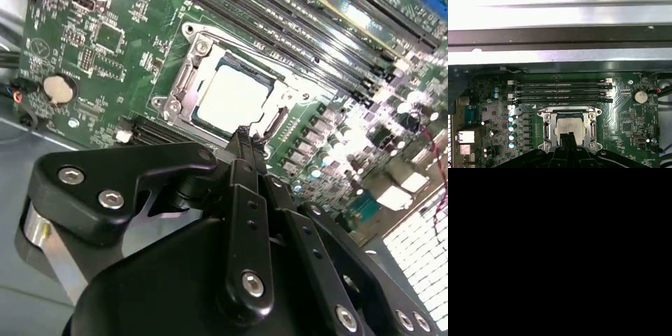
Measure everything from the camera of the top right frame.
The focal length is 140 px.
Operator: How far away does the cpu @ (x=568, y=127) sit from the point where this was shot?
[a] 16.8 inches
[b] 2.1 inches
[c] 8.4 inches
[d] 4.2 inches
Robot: [c]
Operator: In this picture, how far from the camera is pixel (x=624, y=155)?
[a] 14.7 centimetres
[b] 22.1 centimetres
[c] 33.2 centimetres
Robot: [b]
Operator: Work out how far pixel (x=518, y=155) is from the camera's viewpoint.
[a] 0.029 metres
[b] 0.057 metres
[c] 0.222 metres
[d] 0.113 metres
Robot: [c]
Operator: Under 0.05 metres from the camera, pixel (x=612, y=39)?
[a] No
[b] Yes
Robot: [a]
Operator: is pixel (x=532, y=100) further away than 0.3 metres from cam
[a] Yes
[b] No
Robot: [b]
